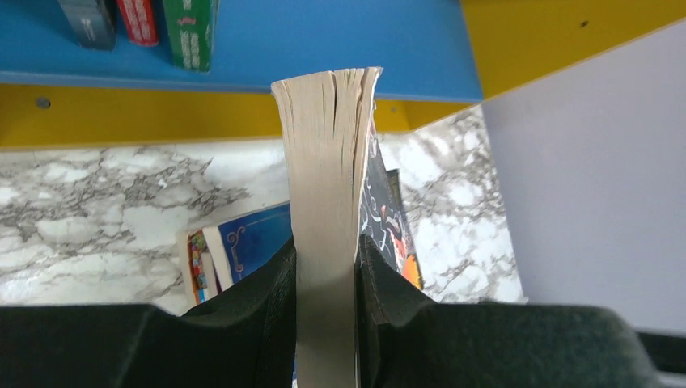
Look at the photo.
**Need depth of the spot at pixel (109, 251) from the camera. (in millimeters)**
305 millimeters

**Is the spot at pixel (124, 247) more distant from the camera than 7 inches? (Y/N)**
Y

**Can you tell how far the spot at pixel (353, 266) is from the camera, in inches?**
4.7 inches

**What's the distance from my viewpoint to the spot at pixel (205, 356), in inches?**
1.9 inches

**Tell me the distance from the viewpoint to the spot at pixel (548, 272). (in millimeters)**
732 millimeters

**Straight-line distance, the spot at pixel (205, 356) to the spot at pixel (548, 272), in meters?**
0.827 meters

